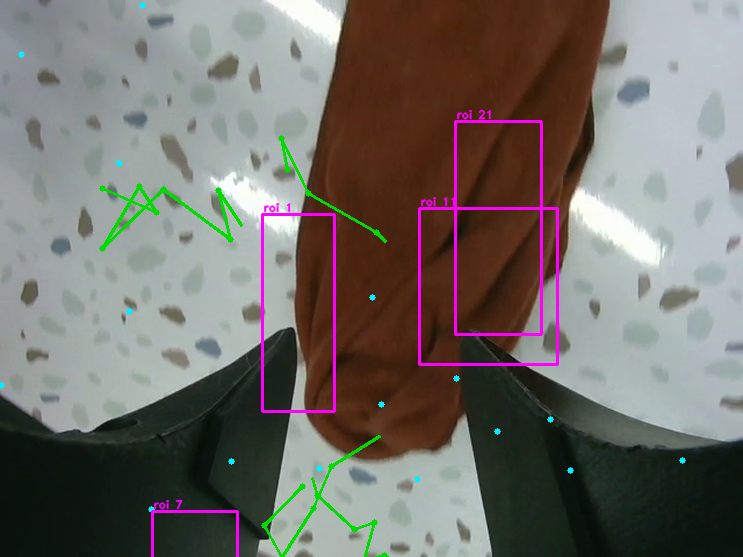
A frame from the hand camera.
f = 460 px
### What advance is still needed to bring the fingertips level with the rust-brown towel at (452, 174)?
The rust-brown towel at (452, 174) is 9.9 centimeters ahead.

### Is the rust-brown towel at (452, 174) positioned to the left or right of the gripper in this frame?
For the rust-brown towel at (452, 174), it's right.

